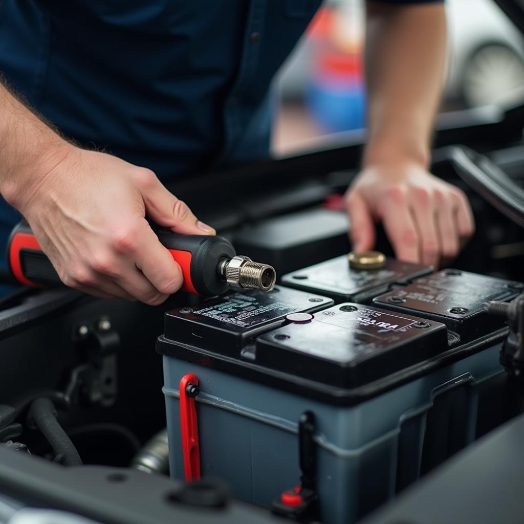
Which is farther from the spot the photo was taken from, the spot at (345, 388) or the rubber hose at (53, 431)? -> The rubber hose at (53, 431).
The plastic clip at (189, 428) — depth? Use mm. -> Approx. 774 mm.
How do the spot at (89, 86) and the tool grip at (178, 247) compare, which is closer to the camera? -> The tool grip at (178, 247).
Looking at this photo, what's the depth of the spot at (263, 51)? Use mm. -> Approx. 1115 mm.
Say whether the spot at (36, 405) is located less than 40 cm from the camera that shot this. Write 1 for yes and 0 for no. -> 0
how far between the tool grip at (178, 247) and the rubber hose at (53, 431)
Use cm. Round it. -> Approx. 16 cm.
